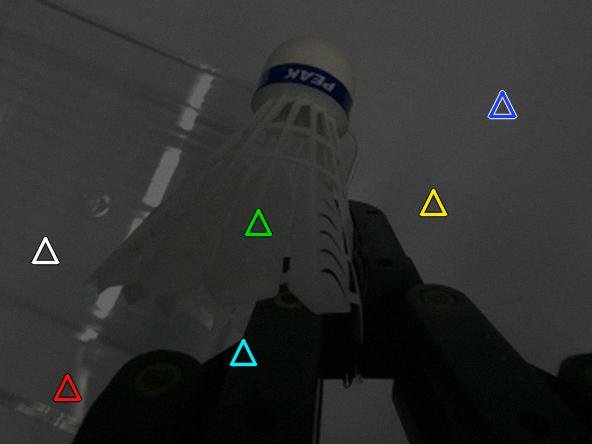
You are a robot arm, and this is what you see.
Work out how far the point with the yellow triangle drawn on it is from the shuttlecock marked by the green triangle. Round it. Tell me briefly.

Straight line: 18 centimetres.

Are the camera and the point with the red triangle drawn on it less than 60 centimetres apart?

yep

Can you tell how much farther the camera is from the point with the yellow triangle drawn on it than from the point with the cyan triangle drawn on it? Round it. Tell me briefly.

18 centimetres, approximately.

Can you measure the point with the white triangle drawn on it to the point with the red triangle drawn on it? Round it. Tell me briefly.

I'd say 8 centimetres.

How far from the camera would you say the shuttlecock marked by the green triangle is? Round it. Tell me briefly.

Approximately 9 centimetres.

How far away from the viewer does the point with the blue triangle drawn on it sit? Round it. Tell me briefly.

Roughly 25 centimetres from the viewpoint.

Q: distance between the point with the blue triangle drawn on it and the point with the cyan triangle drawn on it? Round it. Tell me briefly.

I'd say 25 centimetres.

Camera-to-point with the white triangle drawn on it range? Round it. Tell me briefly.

Looks like 24 centimetres.

